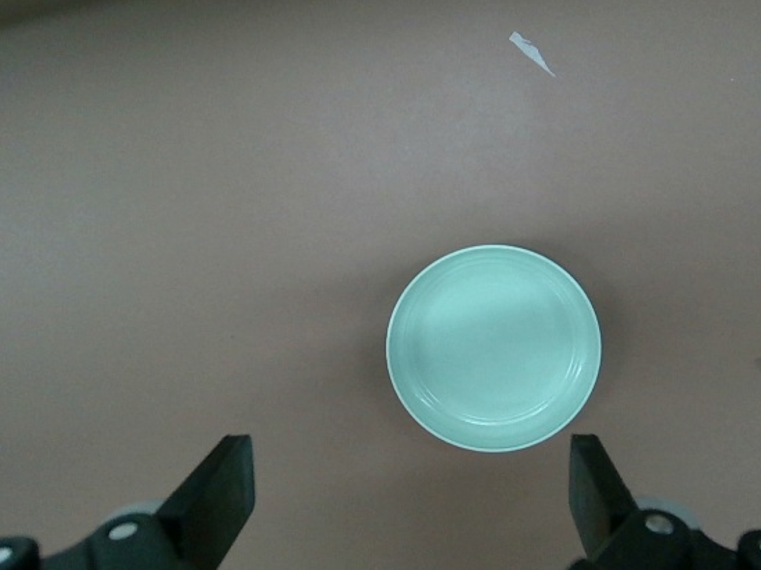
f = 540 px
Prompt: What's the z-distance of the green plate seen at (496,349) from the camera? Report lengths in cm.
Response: 51.7 cm

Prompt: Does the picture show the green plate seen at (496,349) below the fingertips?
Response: no

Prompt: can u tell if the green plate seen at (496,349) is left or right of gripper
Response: right

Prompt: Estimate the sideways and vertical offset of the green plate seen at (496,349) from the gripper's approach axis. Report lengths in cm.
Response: right 5.7 cm, down 7.0 cm

